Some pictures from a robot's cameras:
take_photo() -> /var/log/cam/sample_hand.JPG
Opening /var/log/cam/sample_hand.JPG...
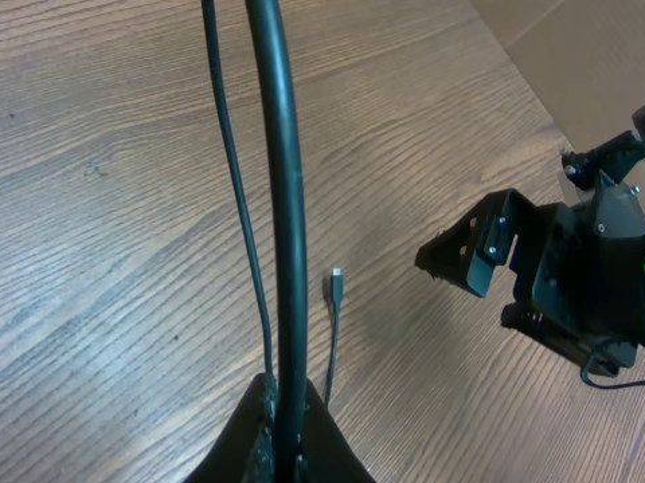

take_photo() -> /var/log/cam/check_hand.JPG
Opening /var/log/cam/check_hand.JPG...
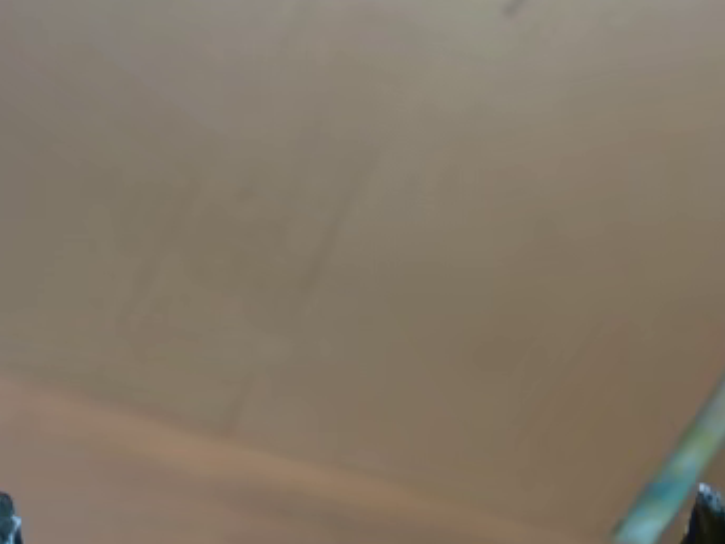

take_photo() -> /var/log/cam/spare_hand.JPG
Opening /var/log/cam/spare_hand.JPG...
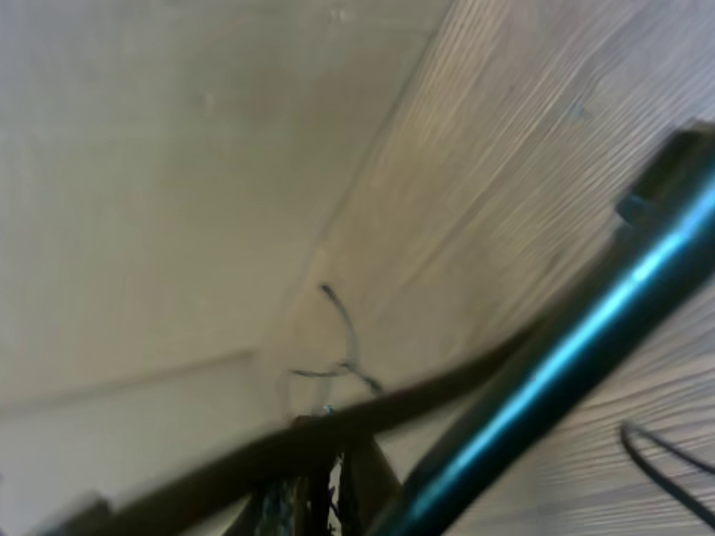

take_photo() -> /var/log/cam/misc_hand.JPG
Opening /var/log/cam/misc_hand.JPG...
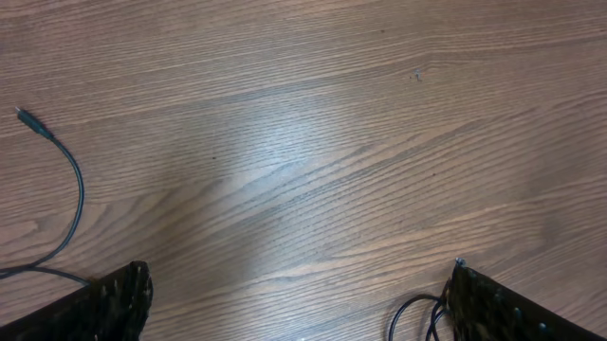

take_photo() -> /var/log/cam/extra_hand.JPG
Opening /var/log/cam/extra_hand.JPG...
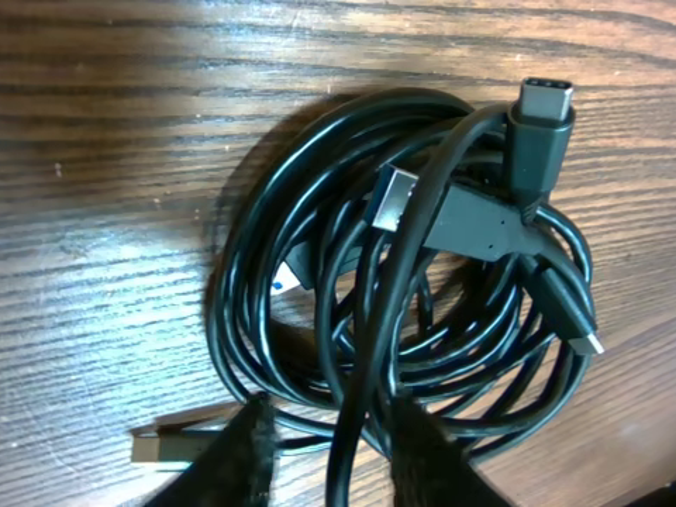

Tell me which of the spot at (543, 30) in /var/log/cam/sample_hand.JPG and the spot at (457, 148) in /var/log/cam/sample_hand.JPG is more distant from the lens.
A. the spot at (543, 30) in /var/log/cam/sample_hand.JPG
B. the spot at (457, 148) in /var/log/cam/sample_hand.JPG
A. the spot at (543, 30) in /var/log/cam/sample_hand.JPG
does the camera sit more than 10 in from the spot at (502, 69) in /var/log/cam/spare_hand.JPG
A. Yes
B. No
A. Yes
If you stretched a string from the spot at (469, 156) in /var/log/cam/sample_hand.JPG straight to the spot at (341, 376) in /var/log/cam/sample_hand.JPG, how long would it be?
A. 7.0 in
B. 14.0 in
B. 14.0 in
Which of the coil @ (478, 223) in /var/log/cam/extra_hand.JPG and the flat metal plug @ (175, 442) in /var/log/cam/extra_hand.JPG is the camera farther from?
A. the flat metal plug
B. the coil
A. the flat metal plug
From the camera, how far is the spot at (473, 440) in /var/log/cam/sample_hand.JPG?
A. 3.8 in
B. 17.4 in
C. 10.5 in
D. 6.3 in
B. 17.4 in
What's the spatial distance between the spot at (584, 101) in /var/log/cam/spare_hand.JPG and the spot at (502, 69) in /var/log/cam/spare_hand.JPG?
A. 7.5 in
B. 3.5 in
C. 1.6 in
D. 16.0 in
B. 3.5 in
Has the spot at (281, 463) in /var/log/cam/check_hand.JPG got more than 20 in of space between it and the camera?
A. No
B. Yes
B. Yes
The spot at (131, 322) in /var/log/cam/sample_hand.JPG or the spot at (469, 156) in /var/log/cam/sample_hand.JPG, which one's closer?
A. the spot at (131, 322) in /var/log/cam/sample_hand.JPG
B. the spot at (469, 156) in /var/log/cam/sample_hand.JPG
A. the spot at (131, 322) in /var/log/cam/sample_hand.JPG
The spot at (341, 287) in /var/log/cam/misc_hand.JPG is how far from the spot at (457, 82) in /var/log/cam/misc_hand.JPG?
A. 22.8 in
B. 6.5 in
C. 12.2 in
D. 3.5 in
C. 12.2 in
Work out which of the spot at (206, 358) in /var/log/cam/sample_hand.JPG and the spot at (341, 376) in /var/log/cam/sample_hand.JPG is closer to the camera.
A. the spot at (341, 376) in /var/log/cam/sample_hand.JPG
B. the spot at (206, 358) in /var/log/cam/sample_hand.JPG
B. the spot at (206, 358) in /var/log/cam/sample_hand.JPG
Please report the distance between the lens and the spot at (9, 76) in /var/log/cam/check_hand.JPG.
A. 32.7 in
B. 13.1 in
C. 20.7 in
C. 20.7 in
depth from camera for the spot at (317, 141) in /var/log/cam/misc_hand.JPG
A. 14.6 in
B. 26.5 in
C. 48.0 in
A. 14.6 in
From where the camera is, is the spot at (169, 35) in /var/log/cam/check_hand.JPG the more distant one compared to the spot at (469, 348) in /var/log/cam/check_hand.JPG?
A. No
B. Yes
A. No
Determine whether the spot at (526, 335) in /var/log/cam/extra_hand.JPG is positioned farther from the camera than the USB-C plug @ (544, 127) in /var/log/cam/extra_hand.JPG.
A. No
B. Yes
B. Yes
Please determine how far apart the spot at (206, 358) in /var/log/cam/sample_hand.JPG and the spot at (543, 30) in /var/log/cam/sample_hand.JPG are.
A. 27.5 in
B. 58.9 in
A. 27.5 in
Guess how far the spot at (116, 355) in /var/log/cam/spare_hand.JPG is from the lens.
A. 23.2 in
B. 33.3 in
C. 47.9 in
B. 33.3 in
